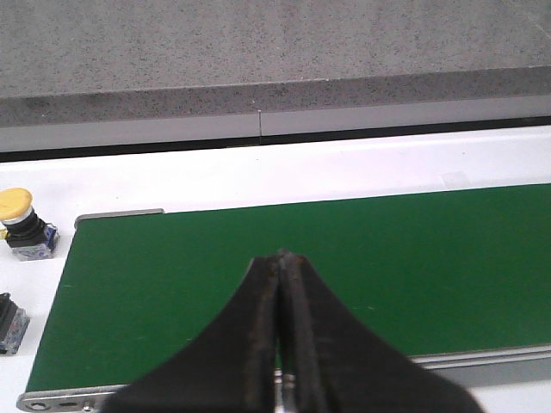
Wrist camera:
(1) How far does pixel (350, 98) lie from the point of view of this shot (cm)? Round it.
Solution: 51cm
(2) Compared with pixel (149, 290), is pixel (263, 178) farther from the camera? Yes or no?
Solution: yes
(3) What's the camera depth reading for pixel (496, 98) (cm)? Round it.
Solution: 53cm
